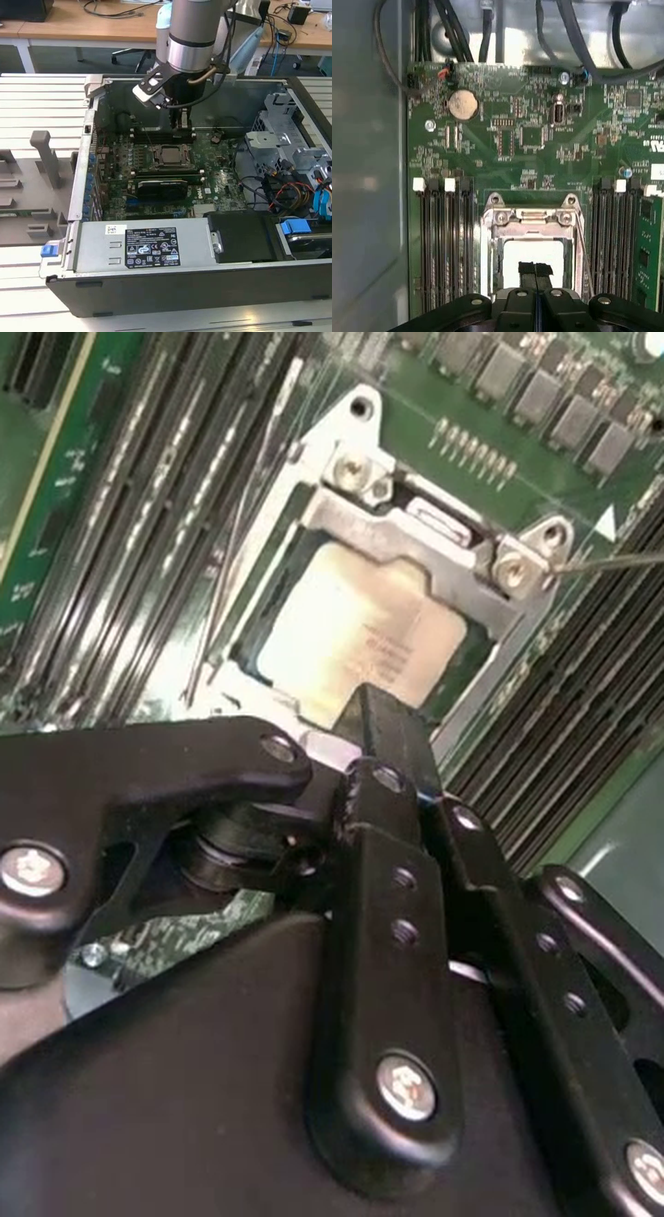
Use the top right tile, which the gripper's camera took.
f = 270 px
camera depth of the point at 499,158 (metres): 0.200
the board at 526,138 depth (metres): 0.198
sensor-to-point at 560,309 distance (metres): 0.098
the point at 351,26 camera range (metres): 0.134
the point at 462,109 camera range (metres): 0.192
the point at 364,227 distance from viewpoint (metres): 0.148
